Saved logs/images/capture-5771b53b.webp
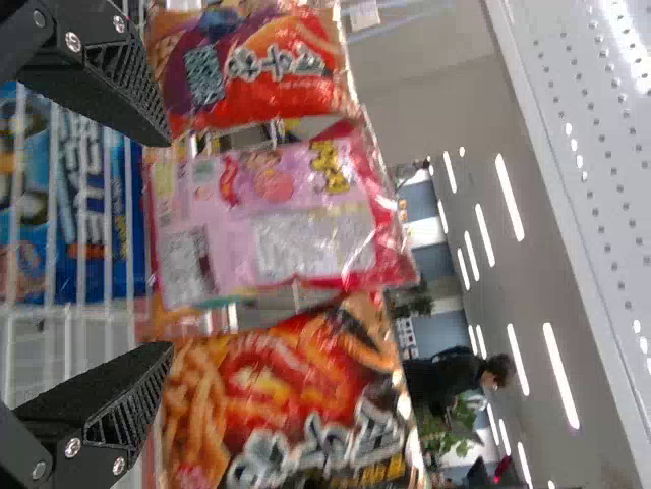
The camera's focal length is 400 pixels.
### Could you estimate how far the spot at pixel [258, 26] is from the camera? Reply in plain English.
About 37.4 cm.

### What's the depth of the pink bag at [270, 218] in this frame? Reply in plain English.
That's 32.2 cm.

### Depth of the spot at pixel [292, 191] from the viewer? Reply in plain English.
Roughly 33.2 cm from the viewpoint.

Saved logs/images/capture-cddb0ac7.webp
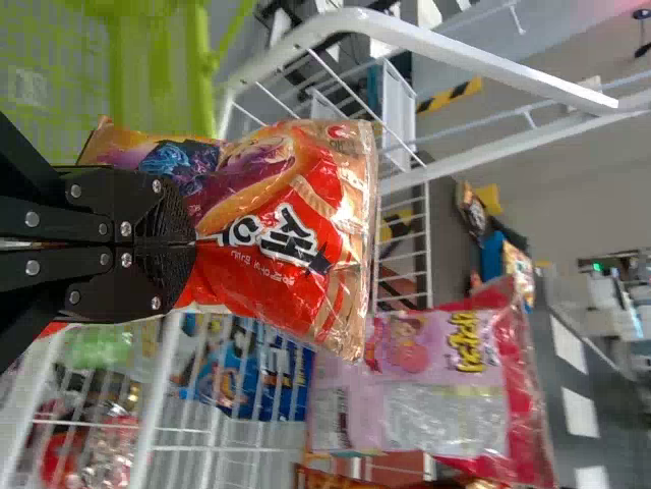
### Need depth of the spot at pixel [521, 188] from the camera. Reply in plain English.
It's roughly 160.1 cm from the lens.

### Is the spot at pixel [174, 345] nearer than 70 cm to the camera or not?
yes

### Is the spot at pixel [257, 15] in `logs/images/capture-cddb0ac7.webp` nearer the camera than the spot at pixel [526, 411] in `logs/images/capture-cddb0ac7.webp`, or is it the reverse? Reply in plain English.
Looks like the spot at pixel [526, 411] in `logs/images/capture-cddb0ac7.webp`.

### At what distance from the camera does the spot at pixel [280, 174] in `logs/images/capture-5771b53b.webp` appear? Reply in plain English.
Estimated at 33.6 cm.

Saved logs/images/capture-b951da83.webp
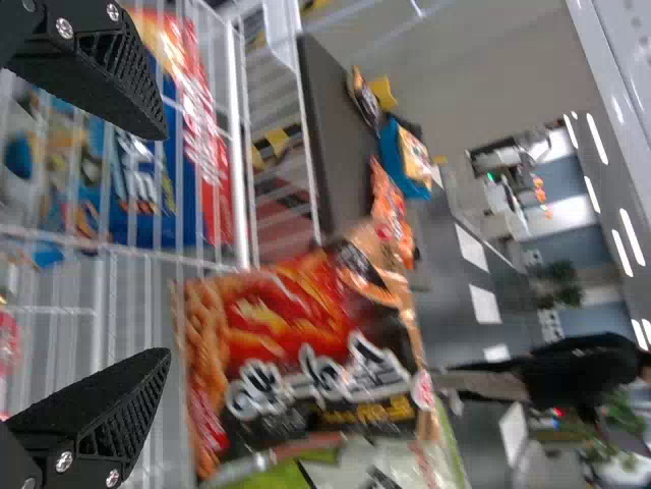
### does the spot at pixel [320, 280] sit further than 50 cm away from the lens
no

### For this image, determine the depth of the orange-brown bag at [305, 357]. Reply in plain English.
28.5 cm, roughly.

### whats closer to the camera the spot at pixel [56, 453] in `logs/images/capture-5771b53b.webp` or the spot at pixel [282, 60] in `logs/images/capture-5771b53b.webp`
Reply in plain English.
The spot at pixel [56, 453] in `logs/images/capture-5771b53b.webp` is closer.

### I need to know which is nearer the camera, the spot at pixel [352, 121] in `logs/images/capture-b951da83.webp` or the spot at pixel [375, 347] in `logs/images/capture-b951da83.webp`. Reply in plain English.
The spot at pixel [375, 347] in `logs/images/capture-b951da83.webp` sits closer.

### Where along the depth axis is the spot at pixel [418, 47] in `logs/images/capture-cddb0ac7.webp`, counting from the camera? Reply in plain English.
Approximately 35.0 cm.

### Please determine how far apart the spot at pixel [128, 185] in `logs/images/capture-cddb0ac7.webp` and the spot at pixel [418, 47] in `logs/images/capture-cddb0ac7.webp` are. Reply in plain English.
Estimated: 30.5 cm.

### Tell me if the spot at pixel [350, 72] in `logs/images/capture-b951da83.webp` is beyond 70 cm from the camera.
yes

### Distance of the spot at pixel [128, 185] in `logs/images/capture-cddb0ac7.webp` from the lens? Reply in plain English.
Looks like 12.8 cm.

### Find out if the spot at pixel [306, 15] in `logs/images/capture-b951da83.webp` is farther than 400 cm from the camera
no

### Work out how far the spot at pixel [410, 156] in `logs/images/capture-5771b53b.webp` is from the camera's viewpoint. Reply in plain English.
Its depth is about 208.3 cm.

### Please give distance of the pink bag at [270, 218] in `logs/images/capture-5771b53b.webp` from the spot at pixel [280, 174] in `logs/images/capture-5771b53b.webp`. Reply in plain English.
Roughly 4.1 cm in a straight line.

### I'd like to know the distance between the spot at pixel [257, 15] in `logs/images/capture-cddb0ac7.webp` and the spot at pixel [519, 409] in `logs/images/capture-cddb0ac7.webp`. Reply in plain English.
I'd say 214.1 cm.

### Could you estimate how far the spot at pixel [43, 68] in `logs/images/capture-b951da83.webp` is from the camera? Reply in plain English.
Around 10.2 cm.

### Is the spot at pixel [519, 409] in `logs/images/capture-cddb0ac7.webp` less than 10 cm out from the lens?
no

